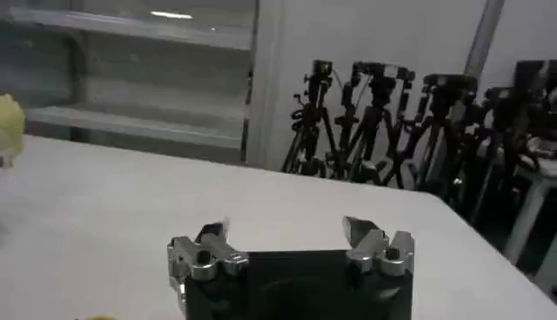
What's the distance to the T-shirt at (x=9, y=126) from the camera position? Round it. Tell me briefly.

Looks like 28 centimeters.

How much distance separates the camera from the spot at pixel (x=501, y=42)? Round it. Answer in a sentence.

I'd say 146 centimeters.

does the camera sit more than 300 centimeters from the spot at pixel (x=80, y=62)
Write 1 for yes and 0 for no.

0

I'd like the distance from the camera to the spot at pixel (x=129, y=250). Round it. Answer in a sentence.

Its depth is about 34 centimeters.

